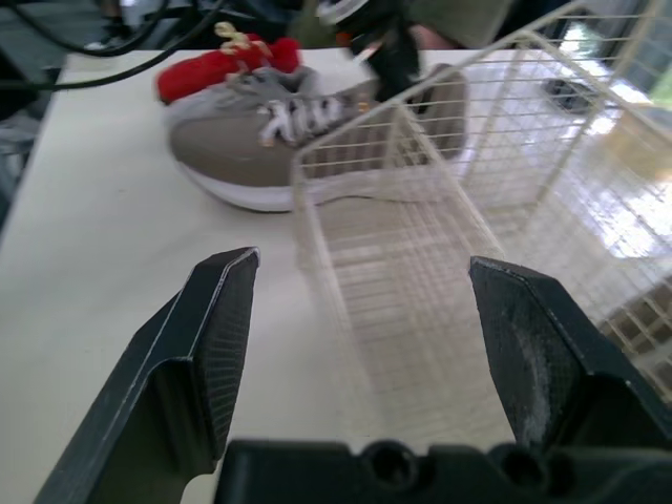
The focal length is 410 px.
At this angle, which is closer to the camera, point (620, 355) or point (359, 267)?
point (620, 355)

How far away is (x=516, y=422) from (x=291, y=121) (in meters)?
0.295

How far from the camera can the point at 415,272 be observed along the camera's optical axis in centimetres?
32.5

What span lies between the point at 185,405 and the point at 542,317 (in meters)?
0.059

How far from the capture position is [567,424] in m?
0.062

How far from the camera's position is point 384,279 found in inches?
12.61

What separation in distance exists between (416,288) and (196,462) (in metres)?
0.264

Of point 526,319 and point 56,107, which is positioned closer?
point 526,319

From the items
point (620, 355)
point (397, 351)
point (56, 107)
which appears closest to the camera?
point (620, 355)

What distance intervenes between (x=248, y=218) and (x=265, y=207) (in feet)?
0.073

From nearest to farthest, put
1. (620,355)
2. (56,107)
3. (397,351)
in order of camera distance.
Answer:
(620,355) → (397,351) → (56,107)

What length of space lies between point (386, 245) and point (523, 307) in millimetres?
267

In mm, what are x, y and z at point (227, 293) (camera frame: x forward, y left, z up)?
(74, 20, -7)

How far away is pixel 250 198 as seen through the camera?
1.077ft

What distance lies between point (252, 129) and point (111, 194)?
146mm

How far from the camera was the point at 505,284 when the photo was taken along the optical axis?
0.267 feet

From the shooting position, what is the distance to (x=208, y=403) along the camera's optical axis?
0.064m

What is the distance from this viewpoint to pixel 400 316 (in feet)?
0.984

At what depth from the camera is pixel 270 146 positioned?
1.063ft

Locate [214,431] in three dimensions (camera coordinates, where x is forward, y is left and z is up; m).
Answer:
(0.066, 0.020, -0.029)

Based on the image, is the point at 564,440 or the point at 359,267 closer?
the point at 564,440

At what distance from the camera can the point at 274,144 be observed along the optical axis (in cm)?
32.4

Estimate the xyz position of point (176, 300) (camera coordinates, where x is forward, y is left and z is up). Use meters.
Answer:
(0.068, 0.027, -0.008)
